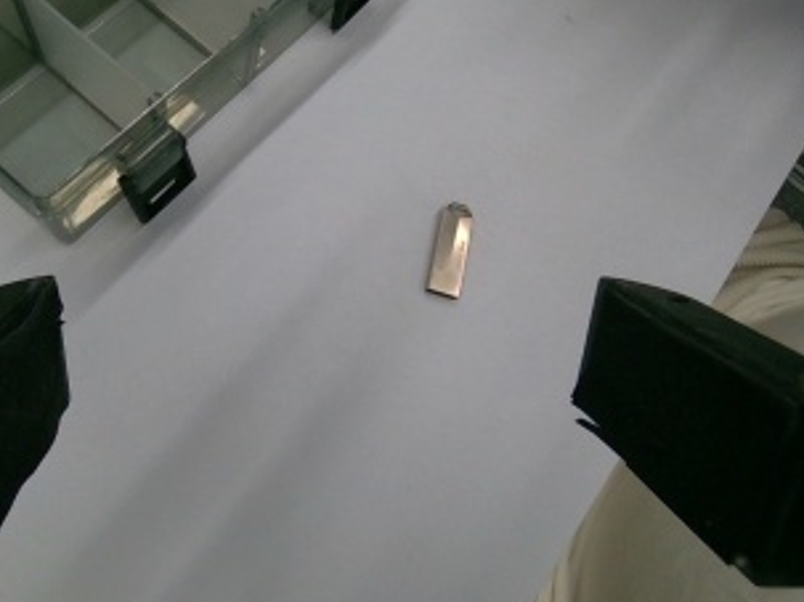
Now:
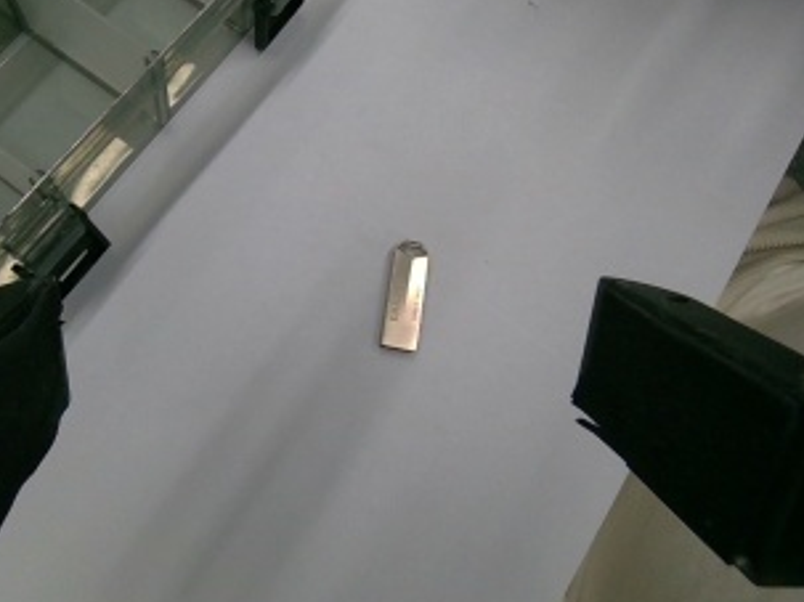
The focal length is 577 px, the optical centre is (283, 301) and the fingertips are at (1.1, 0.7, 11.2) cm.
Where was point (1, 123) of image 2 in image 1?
[122, 52]
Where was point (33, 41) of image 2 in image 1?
[136, 2]
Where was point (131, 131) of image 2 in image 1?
[223, 82]
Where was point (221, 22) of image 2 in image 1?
[305, 2]
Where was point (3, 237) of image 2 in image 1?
[123, 144]
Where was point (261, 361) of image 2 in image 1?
[320, 292]
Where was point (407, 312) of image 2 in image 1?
[452, 263]
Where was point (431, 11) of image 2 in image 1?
[482, 15]
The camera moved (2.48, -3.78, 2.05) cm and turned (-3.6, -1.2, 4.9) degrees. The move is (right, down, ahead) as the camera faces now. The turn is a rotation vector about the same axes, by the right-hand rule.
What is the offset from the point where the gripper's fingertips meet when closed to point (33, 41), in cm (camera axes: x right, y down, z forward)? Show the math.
In image 1: (136, 2)
Lens distortion: small
With the camera's turn undone = (136, 2) rotated by (3.6, 1.2, -4.9) degrees = (117, -30)
Parallax in x = 117 - 33 = 84 px
Pixels from centre = 117 - 283 = -166 px
Depth = (focal length * move right - pixels from centre * move ahead) / parallax = (577 * 2.48 - (-166) * 2.05) / 84 = (1430.96 - (-340.3)) / 84 = 1771.26 / 84 = 21.1 cm
Right of the camera ~ -9.3 cm
Down from the camera ~ -9.6 cm
Offset = (right, down, depth) - fingertips = (-9.3, -9.6, 21.1) - (1.1, 0.7, 11.2) = (-10.4, -10.3, 9.9) cm
Would the fingertips close on that exact spot? no
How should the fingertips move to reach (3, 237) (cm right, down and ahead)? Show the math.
In image 1: (123, 144)
Lens distortion: small
With the camera's turn undone = (123, 144) rotated by (3.6, 1.2, -4.9) degrees = (119, 119)
Parallax in y = 119 - 237 = -118 px
Pixels from centre = 119 - 301 = -182 px
Depth = (focal length * move down - pixels from centre * move ahead) / parallax = (577 * (-3.78) - (-182) * 2.05) / (-118) = (-2181.06 - (-373.1)) / (-118) = -1807.96 / (-118) = 15.3 cm
Right of the camera = (x - centre x) * depth / focal length = (3 - 283) * 15.3 / 577 = -7.4 cm
Down from the camera = (y - centre y) * depth / focal length = (237 - 301) * 15.3 / 577 = -1.7 cm
Offset = (right, down, depth) - fingertips = (-7.4, -1.7, 15.3) - (1.1, 0.7, 11.2) = (-8.5, -2.4, 4.1) cm
Would the fingertips close on that exact spot? no
